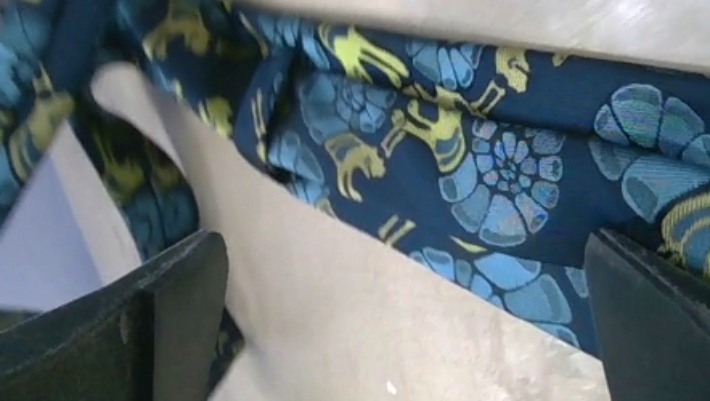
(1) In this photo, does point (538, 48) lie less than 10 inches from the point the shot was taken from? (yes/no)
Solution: yes
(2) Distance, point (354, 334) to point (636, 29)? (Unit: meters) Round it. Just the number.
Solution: 0.19
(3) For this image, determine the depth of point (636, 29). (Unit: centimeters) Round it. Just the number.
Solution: 13
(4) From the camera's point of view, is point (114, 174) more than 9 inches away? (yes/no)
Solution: yes
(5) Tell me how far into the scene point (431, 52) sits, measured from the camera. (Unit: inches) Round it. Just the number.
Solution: 7
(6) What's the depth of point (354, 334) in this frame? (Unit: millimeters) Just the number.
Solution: 285
